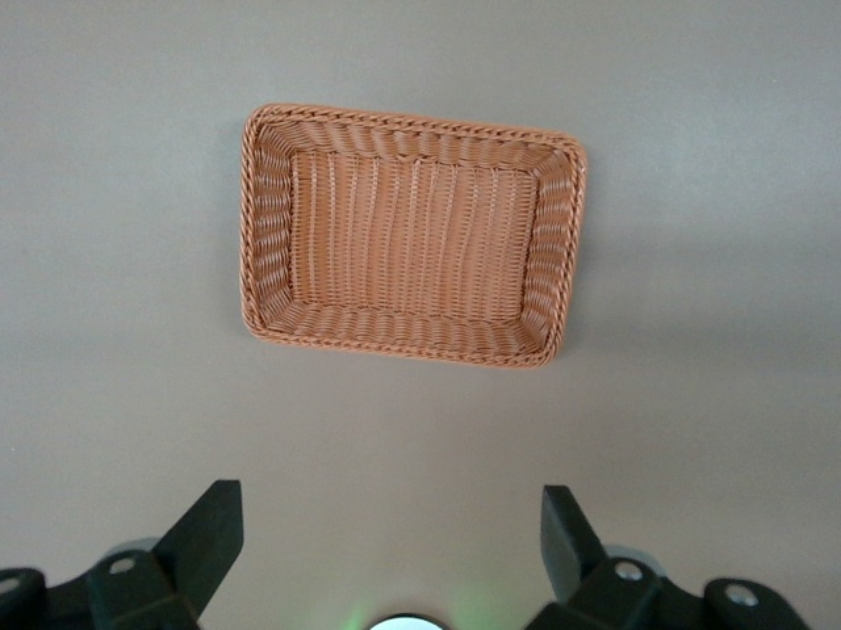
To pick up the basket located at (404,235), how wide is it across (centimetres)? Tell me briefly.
Best guess: 24cm.
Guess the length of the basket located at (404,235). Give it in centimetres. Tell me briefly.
I'd guess 34cm.
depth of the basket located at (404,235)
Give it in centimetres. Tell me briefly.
58cm or so.
